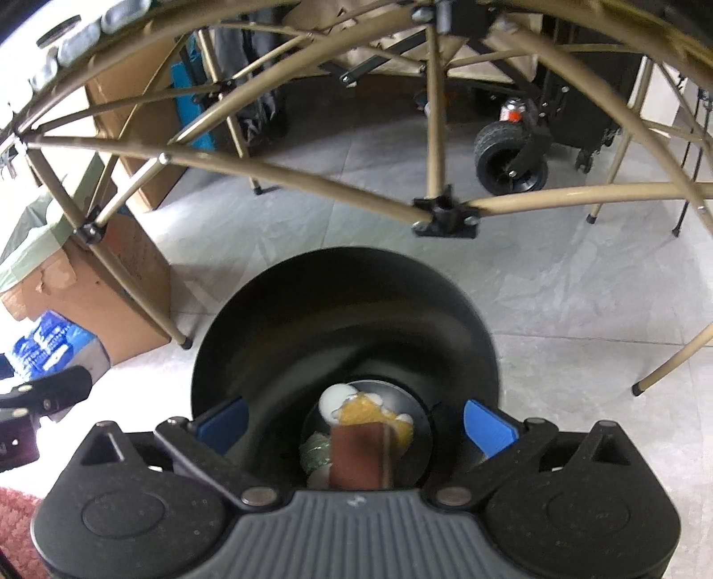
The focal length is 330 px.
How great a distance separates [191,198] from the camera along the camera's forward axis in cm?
79.0

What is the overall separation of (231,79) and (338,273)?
1.693ft

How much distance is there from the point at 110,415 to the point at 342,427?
0.489 meters

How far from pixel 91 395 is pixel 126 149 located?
0.588 meters

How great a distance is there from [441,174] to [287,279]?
154 millimetres

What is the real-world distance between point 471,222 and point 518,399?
34.4 centimetres

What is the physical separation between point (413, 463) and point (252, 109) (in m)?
0.753

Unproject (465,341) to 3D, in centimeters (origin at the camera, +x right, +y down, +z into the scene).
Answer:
(8.5, 1.6, 25.5)

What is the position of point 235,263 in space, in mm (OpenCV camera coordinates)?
(-256, -119, 645)

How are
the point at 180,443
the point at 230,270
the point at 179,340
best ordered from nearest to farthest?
the point at 180,443, the point at 179,340, the point at 230,270

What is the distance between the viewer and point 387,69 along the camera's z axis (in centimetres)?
52.4

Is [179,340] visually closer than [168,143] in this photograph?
No

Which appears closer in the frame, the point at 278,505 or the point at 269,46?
the point at 278,505

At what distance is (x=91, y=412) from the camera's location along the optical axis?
0.498 metres

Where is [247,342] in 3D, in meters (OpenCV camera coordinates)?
(-0.099, 0.019, 0.281)

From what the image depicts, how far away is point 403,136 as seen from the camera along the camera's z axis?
0.834 metres

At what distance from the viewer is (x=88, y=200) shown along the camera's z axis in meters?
0.350

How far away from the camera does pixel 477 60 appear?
1.296ft

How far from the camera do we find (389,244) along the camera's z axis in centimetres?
62.9

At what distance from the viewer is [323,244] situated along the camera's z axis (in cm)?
64.4

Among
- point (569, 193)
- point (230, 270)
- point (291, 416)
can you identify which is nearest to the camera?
point (569, 193)

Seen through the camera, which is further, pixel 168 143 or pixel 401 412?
pixel 401 412

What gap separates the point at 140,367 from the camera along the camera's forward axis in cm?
54.1
